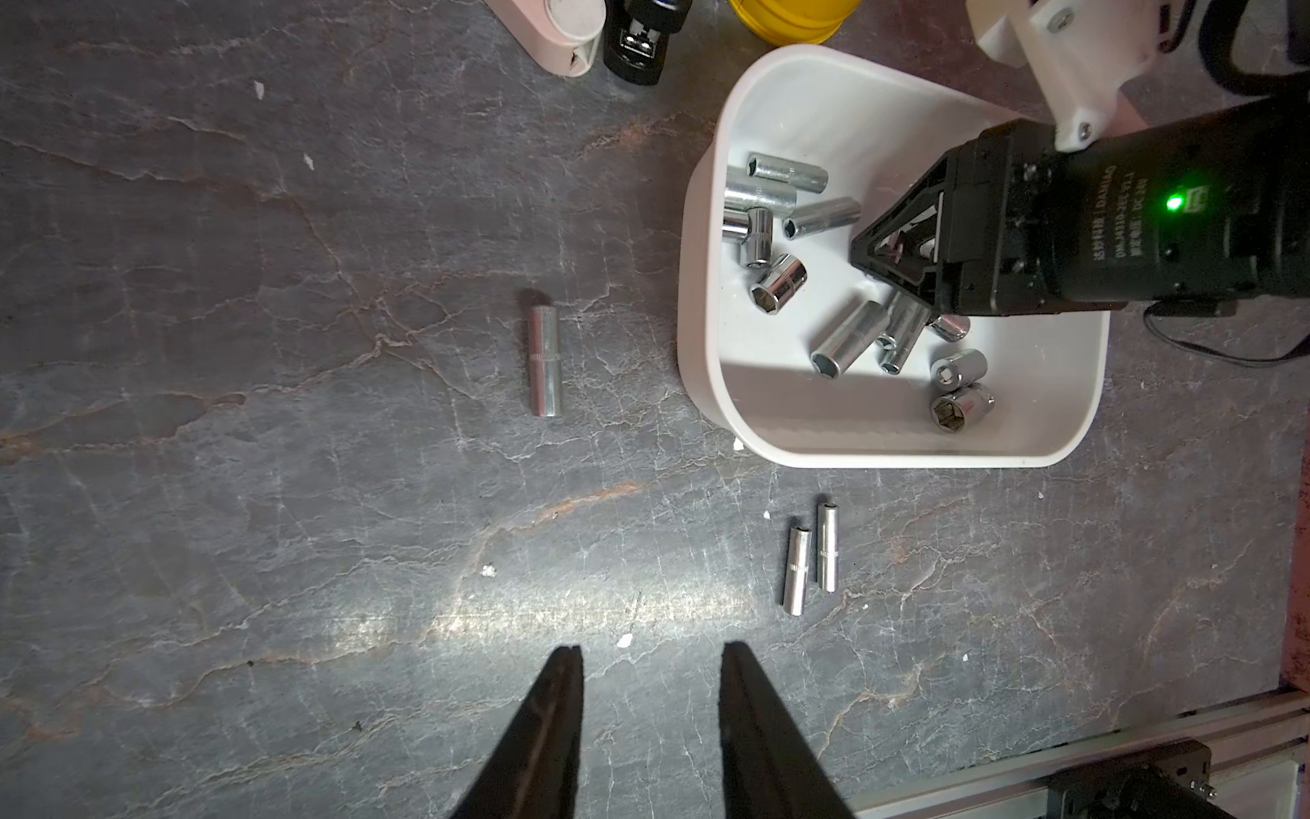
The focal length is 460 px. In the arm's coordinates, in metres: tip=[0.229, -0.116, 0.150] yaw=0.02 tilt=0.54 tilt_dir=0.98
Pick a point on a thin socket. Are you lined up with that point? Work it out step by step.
Thin socket: at (862, 325)
Spot straight below the gripper: (558, 505)
Error right in the picture ≈ 0.170 m
Error up in the picture ≈ 0.087 m
Picture right, in the arm's axes = (cos(yaw), sin(yaw)) = (cos(0.02), sin(0.02)) = (1.000, 0.020)
Picture up, in the arm's axes = (-sin(yaw), cos(yaw)) = (-0.020, 1.000)
Move = error right × picture right + error up × picture up = 0.170 × (1.000, 0.020) + 0.087 × (-0.020, 1.000) = (0.168, 0.090) m
Target = tip + move = (0.229, -0.116) + (0.168, 0.090) = (0.397, -0.026) m
Distance to move = √(0.168² + 0.090²) = 0.191 m
Lined up (within 0.02 m)? 0.191 ≥ 0.02, so no
